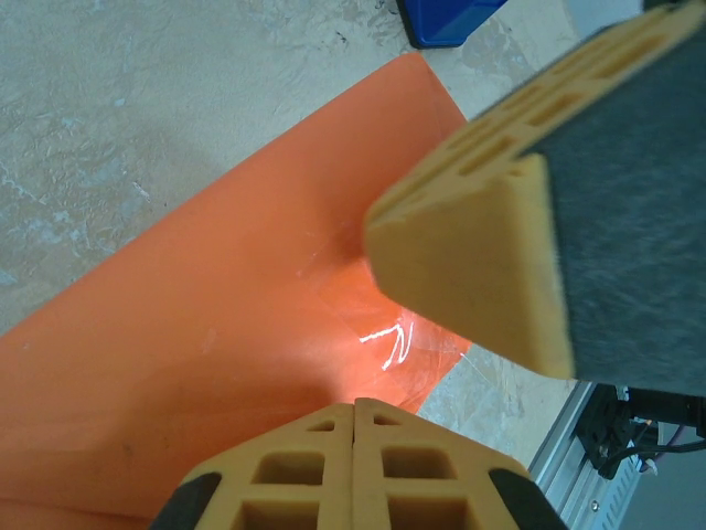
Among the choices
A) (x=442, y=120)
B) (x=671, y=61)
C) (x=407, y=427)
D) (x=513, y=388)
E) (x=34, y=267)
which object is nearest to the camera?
(x=671, y=61)

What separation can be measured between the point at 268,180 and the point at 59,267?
0.152 m

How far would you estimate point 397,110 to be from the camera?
11.6 cm

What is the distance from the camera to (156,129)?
22.7cm

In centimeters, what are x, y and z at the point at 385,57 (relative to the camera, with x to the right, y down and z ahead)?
(2.8, -15.7, 32.9)

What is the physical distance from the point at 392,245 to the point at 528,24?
0.488 metres

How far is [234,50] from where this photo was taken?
0.258 meters

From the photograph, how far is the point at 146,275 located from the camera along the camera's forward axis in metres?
0.078

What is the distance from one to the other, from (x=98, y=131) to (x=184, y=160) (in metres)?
0.042

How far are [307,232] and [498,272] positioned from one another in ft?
0.157

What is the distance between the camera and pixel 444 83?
36.4 centimetres

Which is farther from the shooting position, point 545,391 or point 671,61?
point 545,391

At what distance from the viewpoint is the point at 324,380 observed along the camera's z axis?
3.58 inches

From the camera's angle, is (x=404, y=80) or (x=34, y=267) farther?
(x=34, y=267)

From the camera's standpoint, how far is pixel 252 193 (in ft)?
0.309

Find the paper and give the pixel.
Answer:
(221,309)

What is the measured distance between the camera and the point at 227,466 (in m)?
0.065

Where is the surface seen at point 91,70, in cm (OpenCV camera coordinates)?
(-12.9, -9.6, 21.3)
